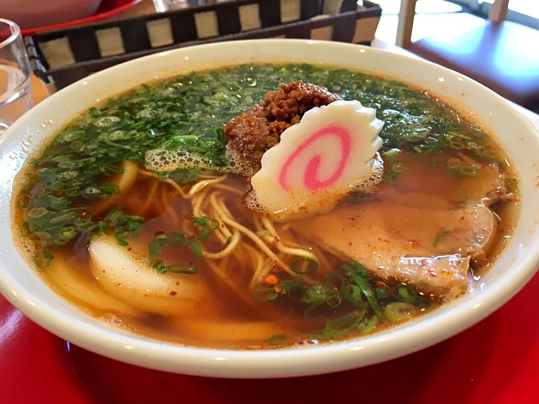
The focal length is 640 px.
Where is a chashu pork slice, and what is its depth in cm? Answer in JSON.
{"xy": [407, 242], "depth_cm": 24.1}
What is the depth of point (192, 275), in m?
0.233
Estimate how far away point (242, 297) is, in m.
0.226
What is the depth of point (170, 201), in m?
0.270
